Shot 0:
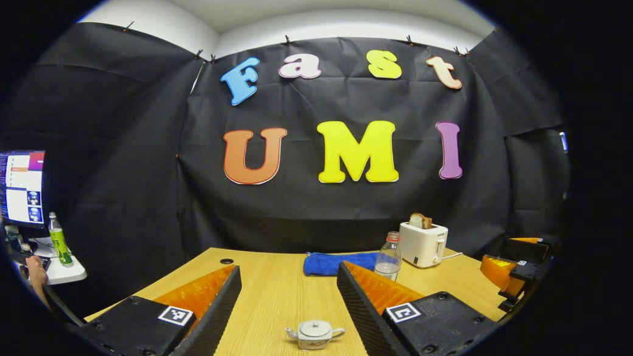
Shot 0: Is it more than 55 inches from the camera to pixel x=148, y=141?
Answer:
no
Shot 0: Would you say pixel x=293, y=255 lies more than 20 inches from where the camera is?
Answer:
yes
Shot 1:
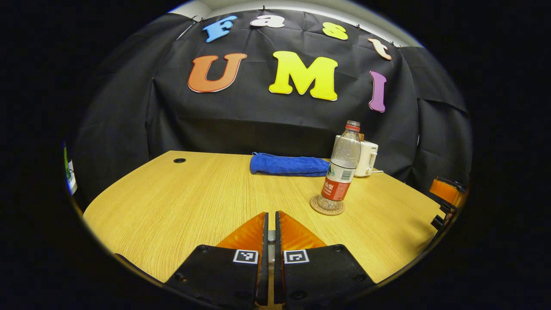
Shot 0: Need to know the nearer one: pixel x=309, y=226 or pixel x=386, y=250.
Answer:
pixel x=386, y=250
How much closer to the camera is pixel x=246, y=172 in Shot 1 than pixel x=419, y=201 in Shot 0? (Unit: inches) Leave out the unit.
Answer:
12.6
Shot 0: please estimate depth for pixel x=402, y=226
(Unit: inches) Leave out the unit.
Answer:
27.8
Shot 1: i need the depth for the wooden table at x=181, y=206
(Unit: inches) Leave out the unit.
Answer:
8.7
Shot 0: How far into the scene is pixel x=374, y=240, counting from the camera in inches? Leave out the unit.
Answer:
30.6
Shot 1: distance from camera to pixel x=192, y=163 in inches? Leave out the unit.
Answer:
18.5
